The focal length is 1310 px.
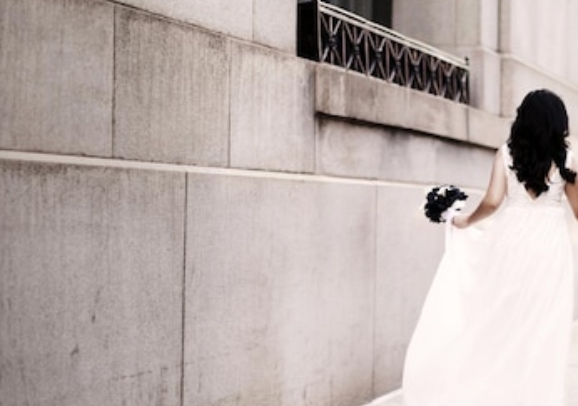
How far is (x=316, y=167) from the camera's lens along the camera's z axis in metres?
7.88

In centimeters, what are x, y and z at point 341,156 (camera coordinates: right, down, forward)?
(33, -29, 821)

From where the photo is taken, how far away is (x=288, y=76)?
7.45 metres

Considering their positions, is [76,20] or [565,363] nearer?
[76,20]

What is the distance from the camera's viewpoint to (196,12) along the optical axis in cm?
662

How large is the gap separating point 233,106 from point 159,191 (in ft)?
2.96

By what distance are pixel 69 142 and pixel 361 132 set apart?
11.1 ft

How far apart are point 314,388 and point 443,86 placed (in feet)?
12.7

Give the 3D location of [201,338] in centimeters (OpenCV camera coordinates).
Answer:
(-43, 66, 644)

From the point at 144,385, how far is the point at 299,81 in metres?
2.35

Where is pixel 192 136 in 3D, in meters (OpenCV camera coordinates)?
(-0.47, -0.33, 6.40)

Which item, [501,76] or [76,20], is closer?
[76,20]

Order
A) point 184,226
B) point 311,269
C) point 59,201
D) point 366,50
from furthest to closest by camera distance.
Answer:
point 366,50 > point 311,269 > point 184,226 > point 59,201

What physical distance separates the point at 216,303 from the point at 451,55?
530 centimetres

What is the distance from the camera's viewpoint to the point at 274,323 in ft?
23.8

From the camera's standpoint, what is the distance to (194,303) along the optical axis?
21.0 feet

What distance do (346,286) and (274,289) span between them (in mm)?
1151

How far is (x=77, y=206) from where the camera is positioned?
543 cm

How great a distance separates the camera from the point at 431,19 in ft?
37.9

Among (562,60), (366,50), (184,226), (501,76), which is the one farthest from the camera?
(562,60)

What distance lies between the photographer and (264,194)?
7.12 metres

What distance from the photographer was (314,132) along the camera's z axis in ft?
25.7

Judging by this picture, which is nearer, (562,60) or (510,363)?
(510,363)
